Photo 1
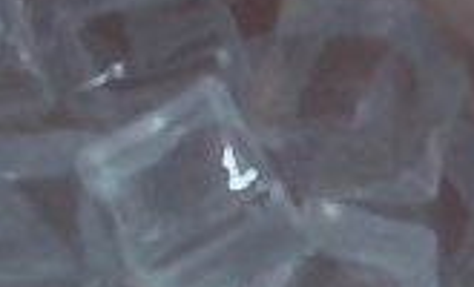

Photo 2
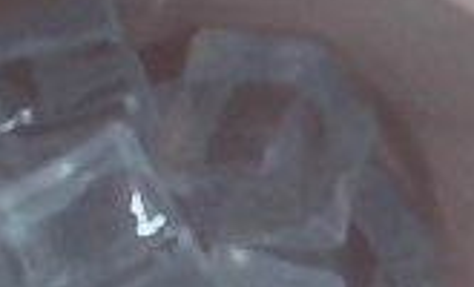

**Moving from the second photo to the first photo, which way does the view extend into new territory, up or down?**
down

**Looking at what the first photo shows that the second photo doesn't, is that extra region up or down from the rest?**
down

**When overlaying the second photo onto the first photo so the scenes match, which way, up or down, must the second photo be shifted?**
up

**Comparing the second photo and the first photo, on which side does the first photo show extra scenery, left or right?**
left

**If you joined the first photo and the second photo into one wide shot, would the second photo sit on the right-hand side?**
yes

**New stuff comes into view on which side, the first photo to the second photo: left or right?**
right

